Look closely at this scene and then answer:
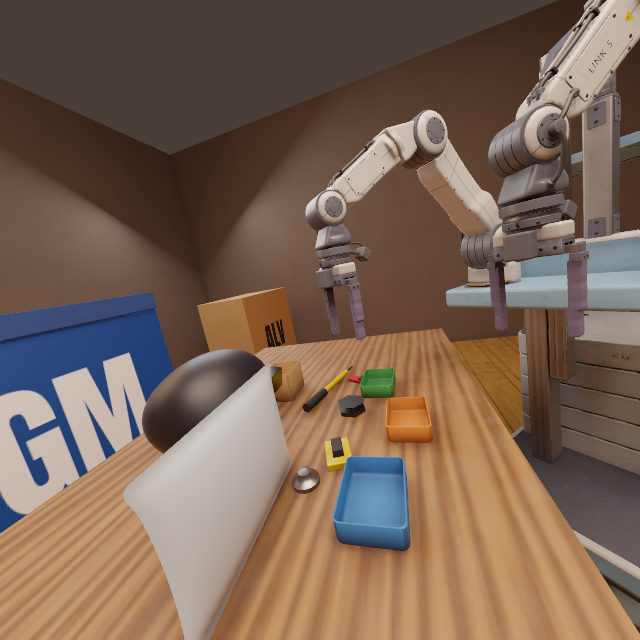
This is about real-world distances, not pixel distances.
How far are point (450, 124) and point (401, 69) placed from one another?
652mm

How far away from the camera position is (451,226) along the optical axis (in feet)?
8.339

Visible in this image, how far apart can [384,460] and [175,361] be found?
2876mm

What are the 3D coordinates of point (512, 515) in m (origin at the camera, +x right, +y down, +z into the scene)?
(0.262, 0.266, 0.365)

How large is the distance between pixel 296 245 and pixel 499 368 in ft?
7.285

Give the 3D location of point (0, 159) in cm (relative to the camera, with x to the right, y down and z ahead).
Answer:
(-206.2, -103.6, 173.2)

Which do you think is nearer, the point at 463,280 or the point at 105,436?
the point at 105,436

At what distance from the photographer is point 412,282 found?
274.4cm

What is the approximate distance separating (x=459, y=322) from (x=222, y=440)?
9.274 ft

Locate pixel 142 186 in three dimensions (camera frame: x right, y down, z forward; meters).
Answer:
(-1.799, -1.353, 2.720)

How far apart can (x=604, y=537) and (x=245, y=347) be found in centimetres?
191.0

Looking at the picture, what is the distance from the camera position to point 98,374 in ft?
3.575

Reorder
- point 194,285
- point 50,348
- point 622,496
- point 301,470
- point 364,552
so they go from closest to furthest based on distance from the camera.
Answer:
point 364,552 → point 301,470 → point 622,496 → point 50,348 → point 194,285

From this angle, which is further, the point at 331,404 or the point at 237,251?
the point at 237,251

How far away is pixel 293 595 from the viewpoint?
32.2cm

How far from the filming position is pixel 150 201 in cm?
278.8

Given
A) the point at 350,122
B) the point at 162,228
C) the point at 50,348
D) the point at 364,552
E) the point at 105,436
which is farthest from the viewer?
the point at 162,228

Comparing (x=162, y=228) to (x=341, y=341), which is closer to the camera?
(x=341, y=341)

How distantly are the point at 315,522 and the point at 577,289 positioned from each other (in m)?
0.484

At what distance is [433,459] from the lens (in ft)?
1.603

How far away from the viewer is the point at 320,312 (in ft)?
10.094

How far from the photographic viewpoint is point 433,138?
55.9cm

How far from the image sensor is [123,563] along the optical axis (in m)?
0.404
